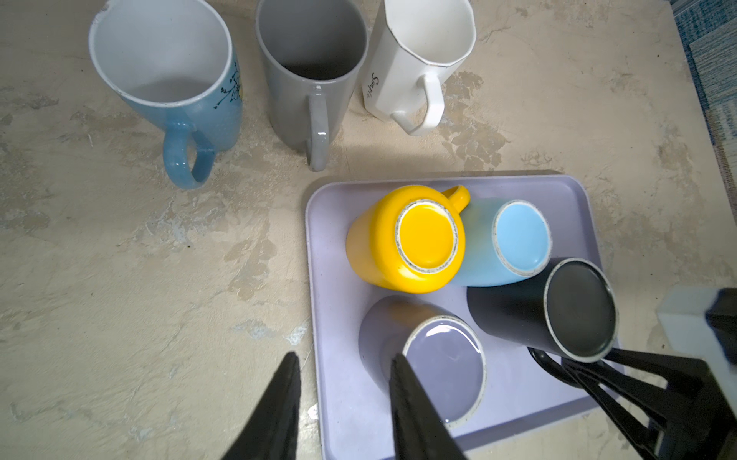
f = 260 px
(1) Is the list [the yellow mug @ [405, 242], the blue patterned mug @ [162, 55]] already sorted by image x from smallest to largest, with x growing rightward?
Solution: No.
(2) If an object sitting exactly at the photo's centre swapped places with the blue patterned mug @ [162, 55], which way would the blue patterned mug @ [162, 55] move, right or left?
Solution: Right.
